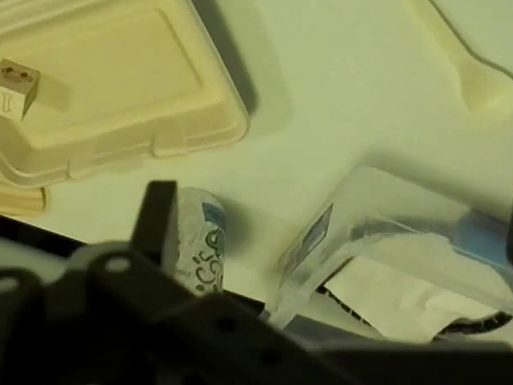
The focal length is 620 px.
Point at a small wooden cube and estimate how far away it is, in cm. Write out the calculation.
Pixel: (12, 82)
Edges: (1, 115), (19, 65)
Size in pixels = sqrt((19 - 1)^2 + (115 - 65)^2) = 53 px
True size: about 4.1 cm
Depth = focal length * true size / size in pixels = 620 * 4.1 / 53 = 48.0 cm
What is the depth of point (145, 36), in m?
0.451
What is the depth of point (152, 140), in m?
0.492
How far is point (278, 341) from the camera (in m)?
0.088
